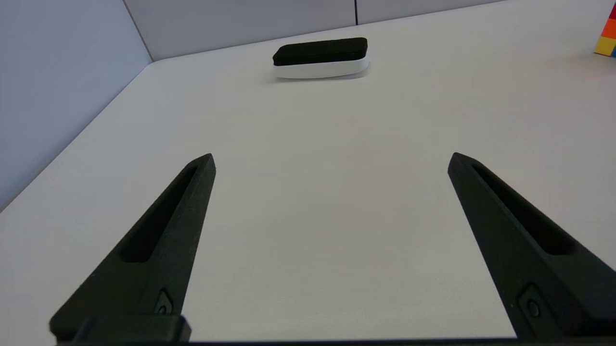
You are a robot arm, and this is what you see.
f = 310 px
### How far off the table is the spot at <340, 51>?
3.1 centimeters

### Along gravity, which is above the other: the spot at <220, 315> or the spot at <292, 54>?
the spot at <292, 54>

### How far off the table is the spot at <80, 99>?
3.0 centimeters

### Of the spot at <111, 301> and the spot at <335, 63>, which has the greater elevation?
the spot at <111, 301>

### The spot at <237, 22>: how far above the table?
4.1 centimeters

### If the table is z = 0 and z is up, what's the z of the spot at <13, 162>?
2.4 centimeters

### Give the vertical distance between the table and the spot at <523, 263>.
10.2 centimeters

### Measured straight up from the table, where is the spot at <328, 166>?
0.0 centimeters

